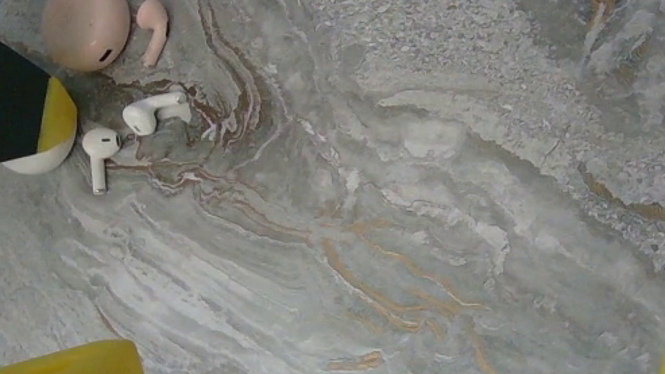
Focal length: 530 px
If the next step is backing off from the pink earbud at (x=154, y=15), which way, left or right in the camera image, should the gripper head?
(A) right (B) left
Answer: A
Turned upside down, would this picture show the pink earbud at (x=154, y=15) on the gripper's left?
(A) yes (B) no
Answer: B
Does the pink round case at (x=84, y=20) lie within pixel columns width / 2 to width?
(A) no (B) yes
Answer: A
